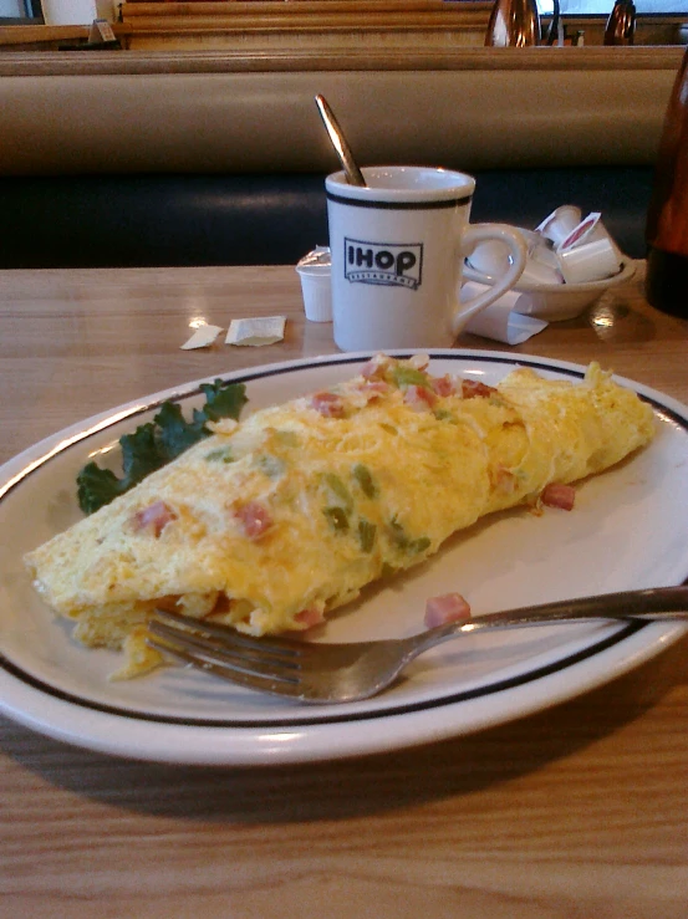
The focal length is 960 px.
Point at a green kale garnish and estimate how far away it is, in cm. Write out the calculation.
Location: (158, 444)
Edges: (79, 500), (243, 384)
Size in the image = √((243 - 79)² + (500 - 384)²) = 201 px
True size ≈ 8.6 cm
Depth = focal length · true size / size in the image = 960 · 8.6 / 201 = 41.1 cm
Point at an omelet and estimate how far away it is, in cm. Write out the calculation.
Location: (329, 499)
Edges: (45, 598), (632, 394)
Size in the image = √((632 - 45)² + (598 - 394)²) = 621 px
True size ≈ 22.8 cm
Depth = focal length · true size / size in the image = 960 · 22.8 / 621 = 35.2 cm
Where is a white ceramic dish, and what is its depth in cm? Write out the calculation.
Location: (560, 294)
Edges: (465, 280), (632, 276)
Size in the image = √((632 - 465)² + (280 - 276)²) = 167 px
True size ≈ 9.7 cm
Depth = focal length · true size / size in the image = 960 · 9.7 / 167 = 55.8 cm
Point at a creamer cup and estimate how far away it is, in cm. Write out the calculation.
Location: (316, 284)
Edges: (315, 248), (319, 321)
Size in the image = √((319 - 315)² + (321 - 248)²) = 73 px
True size ≈ 4.4 cm
Depth = focal length · true size / size in the image = 960 · 4.4 / 73 = 57.9 cm
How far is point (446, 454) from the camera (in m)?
0.378
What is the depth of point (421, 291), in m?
0.488
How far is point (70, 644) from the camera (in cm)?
32.3
